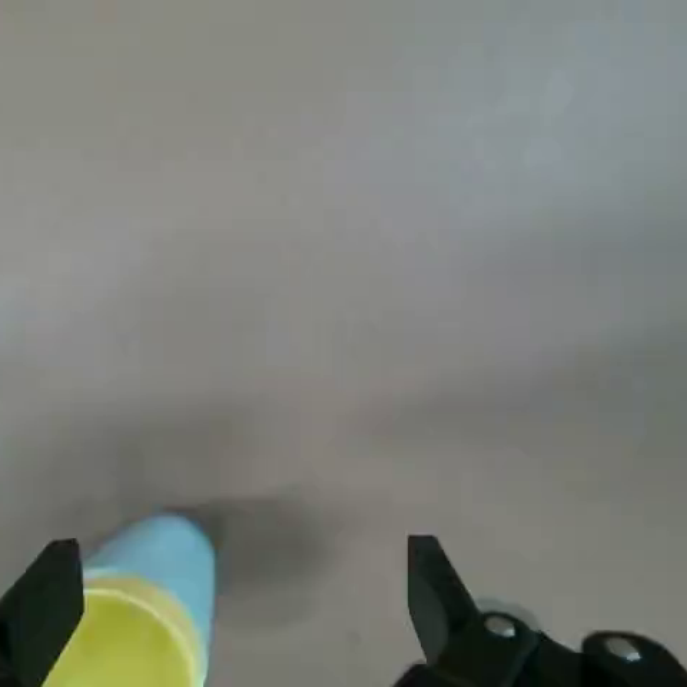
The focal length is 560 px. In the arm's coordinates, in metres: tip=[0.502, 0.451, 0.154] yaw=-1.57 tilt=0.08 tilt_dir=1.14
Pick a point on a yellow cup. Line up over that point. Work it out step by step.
Yellow cup: at (126, 636)
Where the gripper would land: (283, 423)
Gap right in the image ≈ -0.055 m
Gap up in the image ≈ -0.063 m
Image right, in the arm's axes = (cos(yaw), sin(yaw)) = (cos(-1.57), sin(-1.57)) = (0.001, -1.000)
Image up, in the arm's axes = (-sin(yaw), cos(yaw)) = (1.000, 0.001)
Move = gap right * image right + gap up * image up = -0.055 * (0.001, -1.000) + (-0.063) * (1.000, 0.001) = (-0.063, 0.055) m
New position = tip + move = (0.502, 0.451) + (-0.063, 0.055) = (0.439, 0.506) m
Distance to move = sqrt((-0.063)^2 + 0.055^2) = 0.084 m
Already lined up (within 0.02 m)? 0.084 >= 0.02, so no
